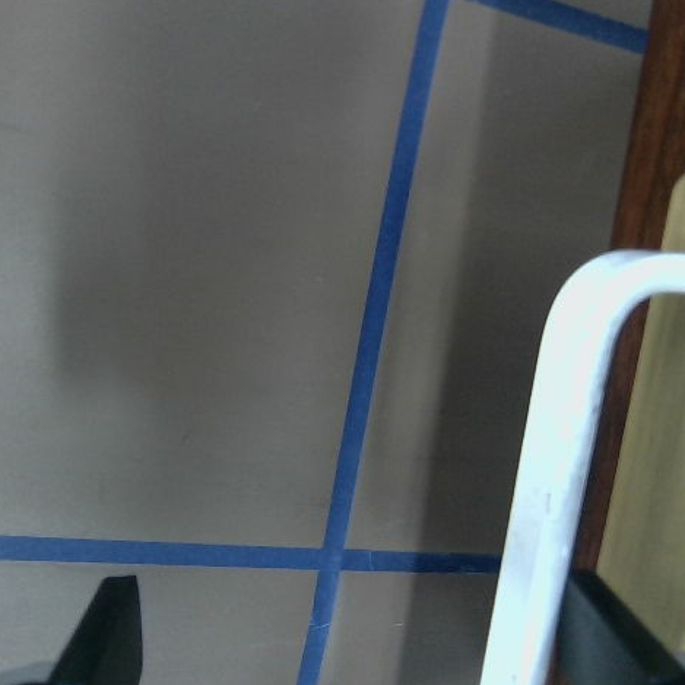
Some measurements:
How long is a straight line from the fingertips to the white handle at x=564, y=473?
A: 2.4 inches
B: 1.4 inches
A
